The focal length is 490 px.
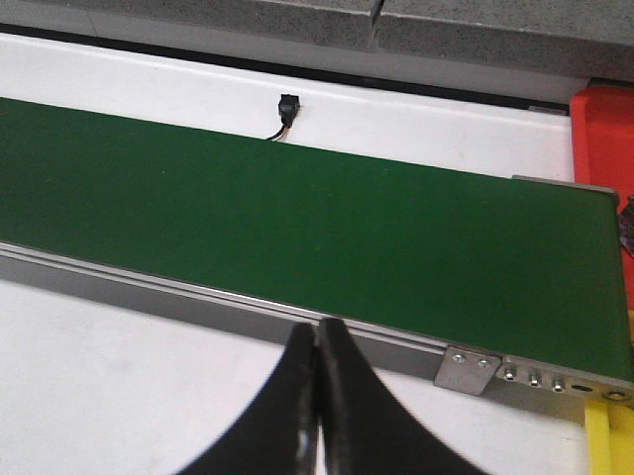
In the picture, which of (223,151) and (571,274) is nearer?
(571,274)

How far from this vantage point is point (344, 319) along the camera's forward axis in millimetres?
322

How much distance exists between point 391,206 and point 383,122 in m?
0.18

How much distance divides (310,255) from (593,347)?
0.620ft

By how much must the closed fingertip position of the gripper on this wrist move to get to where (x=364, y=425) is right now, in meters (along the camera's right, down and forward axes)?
(0.004, -0.003, -0.045)

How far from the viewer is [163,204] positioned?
0.39 metres

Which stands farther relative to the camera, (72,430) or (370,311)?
(72,430)

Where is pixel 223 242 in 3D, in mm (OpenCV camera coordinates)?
(-67, 13, 361)

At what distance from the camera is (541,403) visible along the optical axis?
13.76 inches

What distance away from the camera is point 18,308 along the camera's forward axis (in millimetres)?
415

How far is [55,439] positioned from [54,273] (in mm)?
122

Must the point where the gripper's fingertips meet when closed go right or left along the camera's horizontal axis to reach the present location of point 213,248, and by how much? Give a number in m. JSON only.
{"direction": "left", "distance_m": 0.077}

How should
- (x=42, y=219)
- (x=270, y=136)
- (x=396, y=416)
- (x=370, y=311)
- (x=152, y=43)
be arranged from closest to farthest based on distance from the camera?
(x=396, y=416) < (x=370, y=311) < (x=42, y=219) < (x=270, y=136) < (x=152, y=43)

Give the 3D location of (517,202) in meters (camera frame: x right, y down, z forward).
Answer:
(0.154, -0.018, 0.371)

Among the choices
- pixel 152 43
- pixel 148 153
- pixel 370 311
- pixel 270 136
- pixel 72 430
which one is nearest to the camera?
pixel 370 311

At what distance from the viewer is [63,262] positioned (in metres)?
0.37

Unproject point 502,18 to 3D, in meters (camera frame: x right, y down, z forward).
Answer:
(0.181, -0.200, 0.473)

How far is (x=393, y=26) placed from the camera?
1.610 ft

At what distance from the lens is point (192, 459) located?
339 mm

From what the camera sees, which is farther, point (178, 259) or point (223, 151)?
point (223, 151)

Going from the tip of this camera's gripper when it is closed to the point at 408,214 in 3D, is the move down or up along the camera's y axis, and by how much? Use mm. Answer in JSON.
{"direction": "up", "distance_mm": 41}

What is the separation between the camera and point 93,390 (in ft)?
1.21

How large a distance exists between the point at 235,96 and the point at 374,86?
0.532ft

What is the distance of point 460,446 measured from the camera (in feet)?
1.10

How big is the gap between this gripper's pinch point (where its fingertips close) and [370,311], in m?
0.21

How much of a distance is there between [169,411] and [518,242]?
280 mm

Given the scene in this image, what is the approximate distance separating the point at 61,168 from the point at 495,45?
413 millimetres
